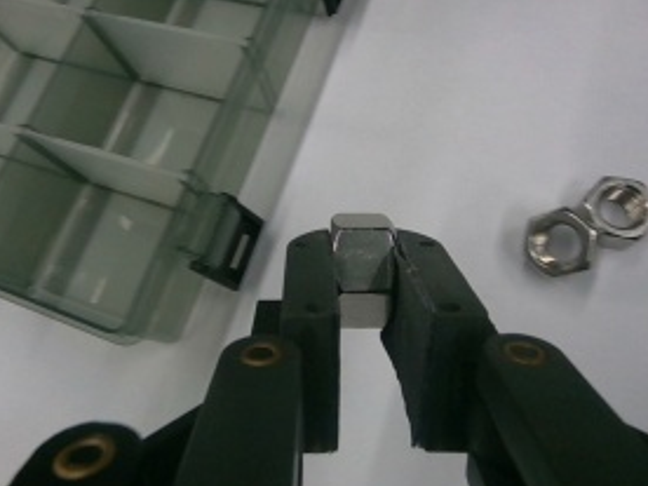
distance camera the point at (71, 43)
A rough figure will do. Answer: approx. 17 cm
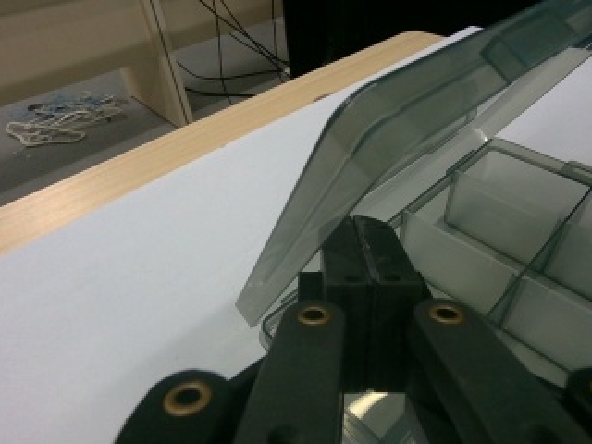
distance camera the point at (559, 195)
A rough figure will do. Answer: approx. 23 cm
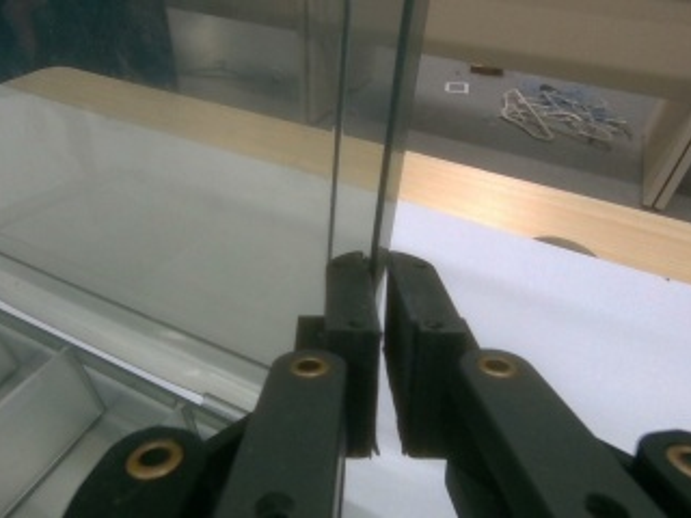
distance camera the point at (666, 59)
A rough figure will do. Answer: approx. 124 cm
